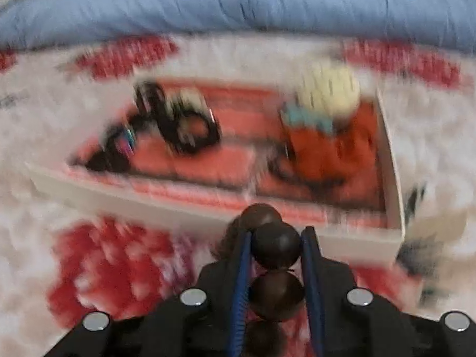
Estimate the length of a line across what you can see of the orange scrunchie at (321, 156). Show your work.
Actual size ≈ 8.0 cm
Edges: (291, 160), (375, 134)
Size in pixels = √((375 − 291)² + (160 − 134)²) = 88 px
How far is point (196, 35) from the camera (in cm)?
73.2
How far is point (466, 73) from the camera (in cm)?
56.2
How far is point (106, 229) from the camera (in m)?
0.232
